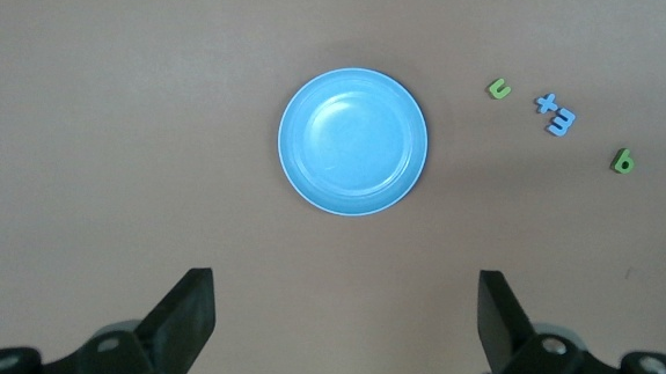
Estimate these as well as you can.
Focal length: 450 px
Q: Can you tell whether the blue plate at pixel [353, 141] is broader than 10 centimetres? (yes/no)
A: Yes.
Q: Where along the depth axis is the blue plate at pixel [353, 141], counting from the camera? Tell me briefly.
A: Roughly 62 centimetres.
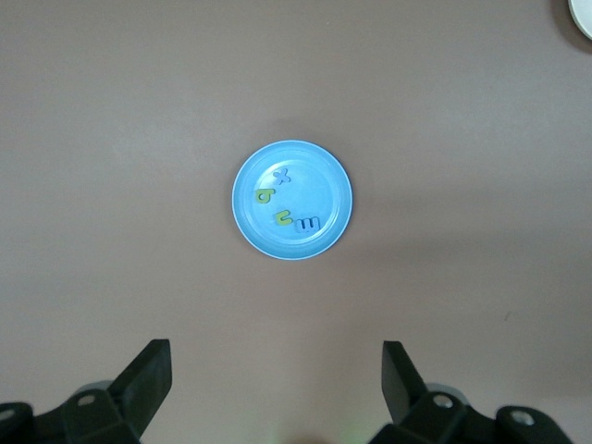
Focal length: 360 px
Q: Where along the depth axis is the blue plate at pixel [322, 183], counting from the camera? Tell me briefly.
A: Roughly 61 centimetres.
